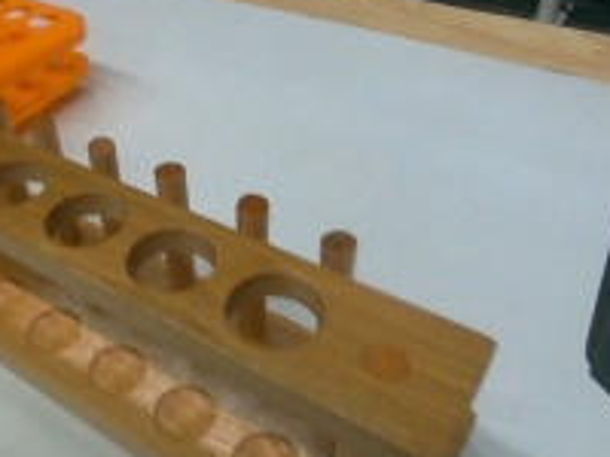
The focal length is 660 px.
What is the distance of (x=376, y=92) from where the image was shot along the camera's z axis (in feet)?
1.24

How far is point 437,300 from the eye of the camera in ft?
0.89

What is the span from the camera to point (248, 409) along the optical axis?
212 millimetres

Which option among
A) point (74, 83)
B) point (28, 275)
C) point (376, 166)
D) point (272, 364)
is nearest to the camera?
point (272, 364)

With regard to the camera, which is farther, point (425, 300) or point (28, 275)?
point (425, 300)

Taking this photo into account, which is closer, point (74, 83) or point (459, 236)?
point (459, 236)

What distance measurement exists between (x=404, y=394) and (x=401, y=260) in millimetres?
149

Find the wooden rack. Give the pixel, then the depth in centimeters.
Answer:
[163,290], 15.7 centimeters

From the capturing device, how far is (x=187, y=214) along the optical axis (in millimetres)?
176

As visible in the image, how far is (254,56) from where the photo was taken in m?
0.41

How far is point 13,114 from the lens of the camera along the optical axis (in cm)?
32.6

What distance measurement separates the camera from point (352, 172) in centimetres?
32.6

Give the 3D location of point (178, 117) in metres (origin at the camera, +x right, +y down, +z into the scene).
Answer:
(-0.070, -0.061, 0.358)

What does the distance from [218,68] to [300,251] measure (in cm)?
16.1

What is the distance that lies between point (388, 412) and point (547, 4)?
1.68 metres

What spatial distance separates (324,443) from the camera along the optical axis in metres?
0.20

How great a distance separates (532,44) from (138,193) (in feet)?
1.16

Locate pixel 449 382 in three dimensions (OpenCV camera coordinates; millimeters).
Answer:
(28, 31, 142)
